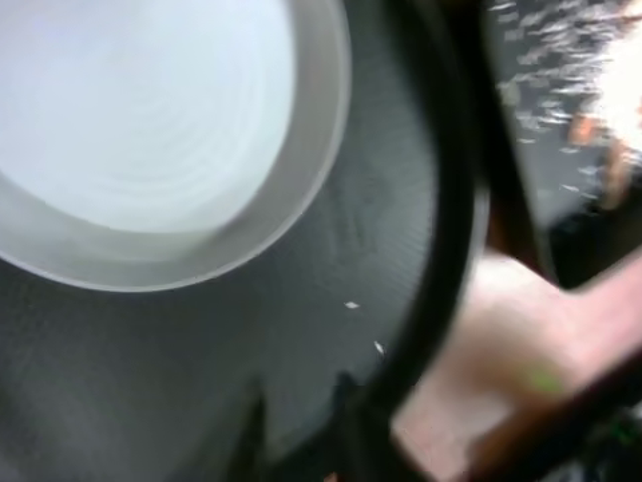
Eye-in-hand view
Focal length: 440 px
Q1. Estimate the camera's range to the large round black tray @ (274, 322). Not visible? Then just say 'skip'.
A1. around 0.244 m

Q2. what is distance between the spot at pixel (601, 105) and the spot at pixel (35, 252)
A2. around 0.331 m

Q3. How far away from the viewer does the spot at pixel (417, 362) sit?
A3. around 0.270 m

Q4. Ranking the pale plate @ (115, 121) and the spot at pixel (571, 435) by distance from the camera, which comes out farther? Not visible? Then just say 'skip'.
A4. the spot at pixel (571, 435)

